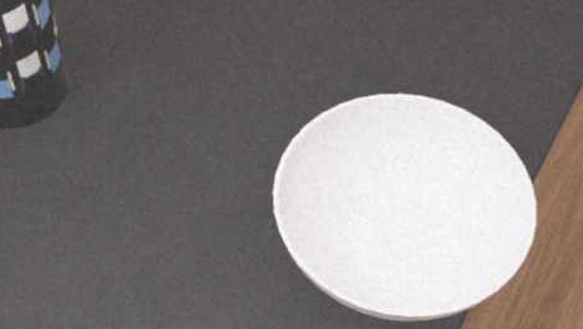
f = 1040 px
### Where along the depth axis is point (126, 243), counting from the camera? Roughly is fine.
0.78 metres

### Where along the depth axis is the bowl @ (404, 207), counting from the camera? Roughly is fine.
0.80 metres

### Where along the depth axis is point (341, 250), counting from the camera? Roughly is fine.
0.78 metres

